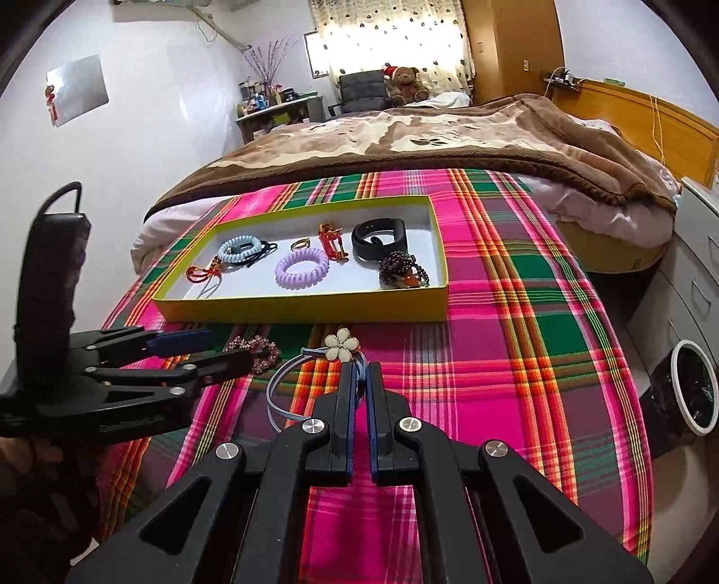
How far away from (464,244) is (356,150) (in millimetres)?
706

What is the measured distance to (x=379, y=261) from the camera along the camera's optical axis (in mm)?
249

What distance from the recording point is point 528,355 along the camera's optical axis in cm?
15.9

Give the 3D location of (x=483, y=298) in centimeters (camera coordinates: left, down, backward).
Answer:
(-9.9, -0.2, -20.1)

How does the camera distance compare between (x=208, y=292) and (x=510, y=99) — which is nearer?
(x=208, y=292)

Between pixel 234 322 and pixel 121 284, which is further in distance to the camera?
pixel 121 284

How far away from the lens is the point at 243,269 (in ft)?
0.939

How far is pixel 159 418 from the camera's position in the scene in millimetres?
91

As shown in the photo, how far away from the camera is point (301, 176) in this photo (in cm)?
58.9

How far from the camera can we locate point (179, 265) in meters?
0.272

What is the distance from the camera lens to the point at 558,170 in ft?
1.426

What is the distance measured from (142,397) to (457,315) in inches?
7.98

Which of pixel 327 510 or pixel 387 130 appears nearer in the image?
pixel 327 510

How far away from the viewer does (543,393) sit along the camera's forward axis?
13.6 cm

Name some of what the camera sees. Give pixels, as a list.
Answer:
- blue hair tie [279, 391]

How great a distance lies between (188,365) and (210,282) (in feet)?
0.591

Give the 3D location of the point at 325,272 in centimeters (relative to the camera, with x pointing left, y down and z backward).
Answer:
(2.9, -2.7, -25.1)

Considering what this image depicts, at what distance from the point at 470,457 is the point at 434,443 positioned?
0.012 m
